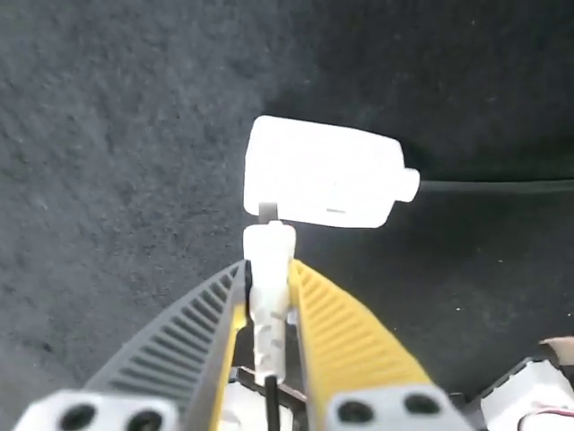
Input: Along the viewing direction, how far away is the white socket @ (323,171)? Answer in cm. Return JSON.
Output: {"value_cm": 12.8}
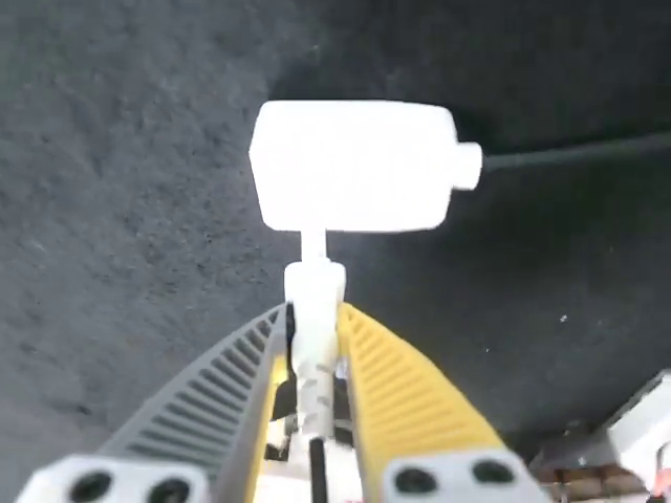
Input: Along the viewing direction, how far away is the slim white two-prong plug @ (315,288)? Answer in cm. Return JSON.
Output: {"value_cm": 12.4}
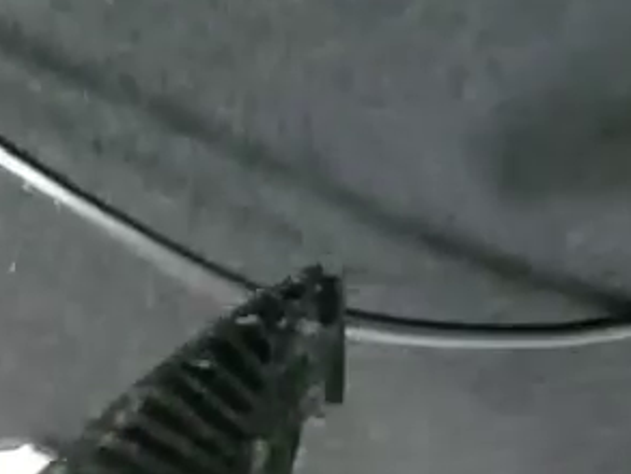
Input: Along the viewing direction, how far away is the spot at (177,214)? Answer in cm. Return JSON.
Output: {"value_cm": 16.4}
